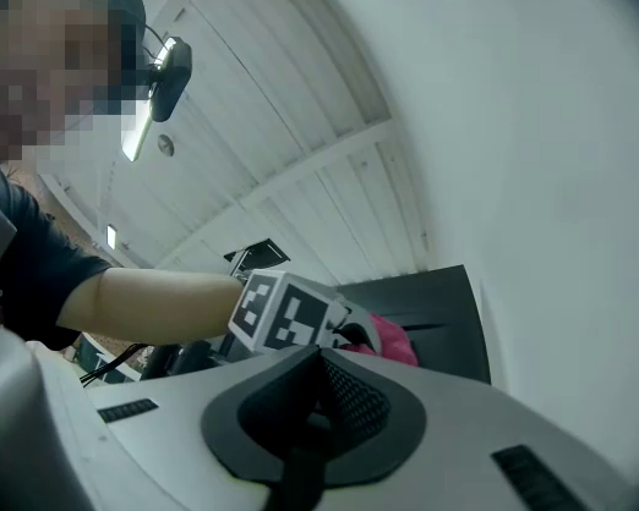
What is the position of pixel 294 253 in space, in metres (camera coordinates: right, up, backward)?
(-0.322, 0.024, -2.332)

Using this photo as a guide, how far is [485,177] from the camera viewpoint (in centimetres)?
20.5

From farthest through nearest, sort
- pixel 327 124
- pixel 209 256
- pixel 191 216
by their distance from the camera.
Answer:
pixel 209 256, pixel 191 216, pixel 327 124

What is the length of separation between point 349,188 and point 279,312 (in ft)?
5.203

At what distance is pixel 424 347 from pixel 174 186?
2.627m

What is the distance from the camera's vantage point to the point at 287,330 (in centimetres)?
13.3

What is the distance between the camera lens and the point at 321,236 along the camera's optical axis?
6.677 feet

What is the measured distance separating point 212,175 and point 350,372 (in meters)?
2.100

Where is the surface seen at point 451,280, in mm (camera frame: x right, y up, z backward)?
(244, -47, -297)

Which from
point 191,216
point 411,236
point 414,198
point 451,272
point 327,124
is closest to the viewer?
point 451,272

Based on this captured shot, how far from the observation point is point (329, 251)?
218.8cm

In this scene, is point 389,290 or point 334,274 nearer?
point 389,290

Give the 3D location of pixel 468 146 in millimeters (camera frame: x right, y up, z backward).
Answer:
(241, 178, -224)

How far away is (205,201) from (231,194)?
16.41 inches

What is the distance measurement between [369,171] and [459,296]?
138.7cm

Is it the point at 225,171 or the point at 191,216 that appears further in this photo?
the point at 191,216

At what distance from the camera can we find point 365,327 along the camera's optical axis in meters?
0.219

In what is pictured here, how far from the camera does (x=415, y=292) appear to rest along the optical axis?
12.48 inches

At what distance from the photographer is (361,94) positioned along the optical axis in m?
0.996

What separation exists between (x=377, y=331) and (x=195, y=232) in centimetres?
270.3

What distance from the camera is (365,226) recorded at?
183.3 centimetres

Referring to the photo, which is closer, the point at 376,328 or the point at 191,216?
the point at 376,328

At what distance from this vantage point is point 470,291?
26.3cm
